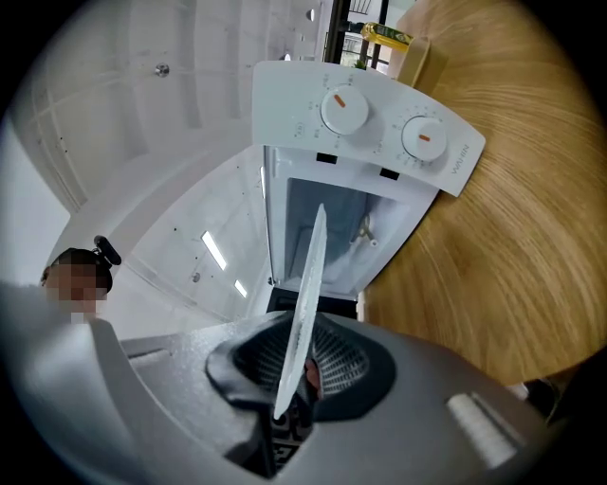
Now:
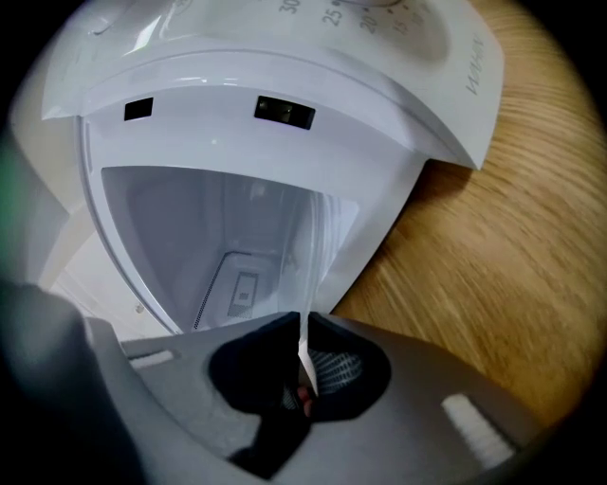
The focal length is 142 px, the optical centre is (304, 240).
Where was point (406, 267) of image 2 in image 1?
[429, 234]
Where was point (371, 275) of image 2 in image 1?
[413, 239]
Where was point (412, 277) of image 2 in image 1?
[431, 238]
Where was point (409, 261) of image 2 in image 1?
[431, 231]
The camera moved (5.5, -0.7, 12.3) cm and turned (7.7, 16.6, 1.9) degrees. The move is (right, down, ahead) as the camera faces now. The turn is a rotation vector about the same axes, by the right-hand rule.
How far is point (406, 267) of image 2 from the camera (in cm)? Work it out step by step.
Match in image 1: (429, 234)
Lens distortion: too large to triangulate
Estimated depth ≈ 8.2 cm
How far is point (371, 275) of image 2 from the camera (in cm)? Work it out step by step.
Match in image 1: (413, 239)
Lens distortion: too large to triangulate
Estimated depth ≈ 11.2 cm
